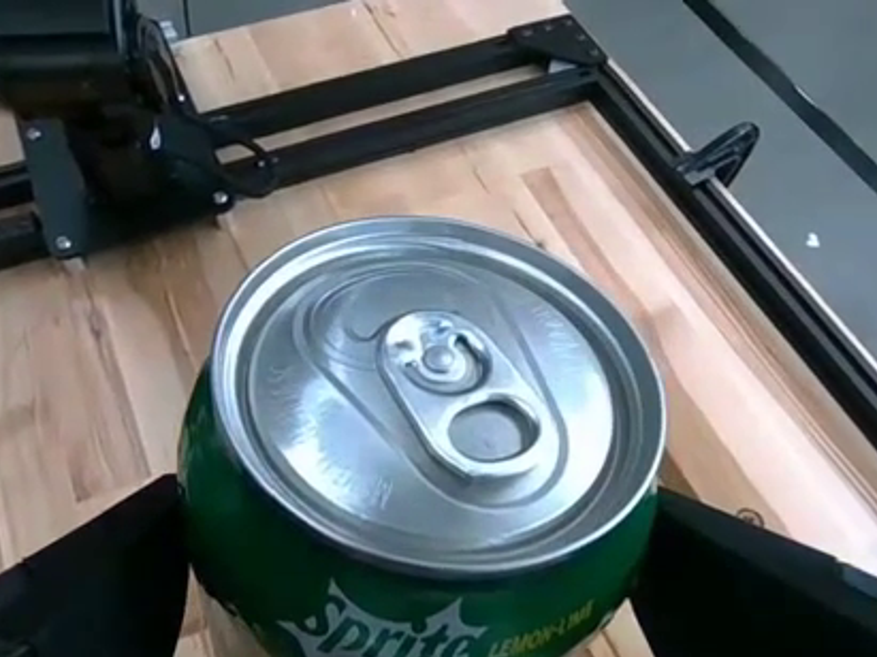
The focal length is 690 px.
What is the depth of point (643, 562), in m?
0.089
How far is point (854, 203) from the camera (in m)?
1.636
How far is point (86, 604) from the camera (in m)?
0.068
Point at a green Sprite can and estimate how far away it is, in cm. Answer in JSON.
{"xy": [429, 470], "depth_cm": 7.5}
